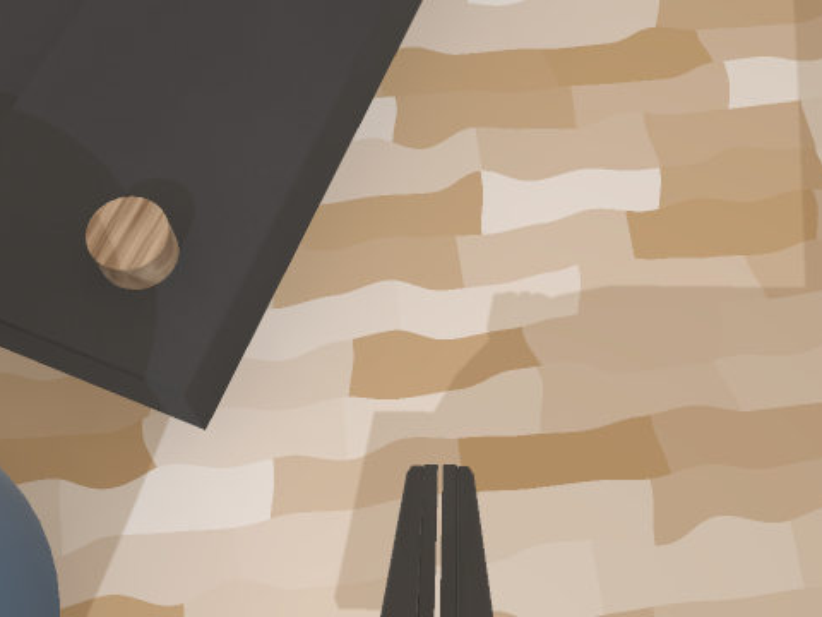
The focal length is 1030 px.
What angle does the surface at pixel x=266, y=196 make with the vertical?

90 deg

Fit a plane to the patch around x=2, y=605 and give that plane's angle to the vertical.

2 deg

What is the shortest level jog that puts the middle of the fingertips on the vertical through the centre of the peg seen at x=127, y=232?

6.5 cm

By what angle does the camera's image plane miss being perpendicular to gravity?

23 deg

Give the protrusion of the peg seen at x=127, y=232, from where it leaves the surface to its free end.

0.8 cm

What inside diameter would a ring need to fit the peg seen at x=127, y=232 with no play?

1.3 cm

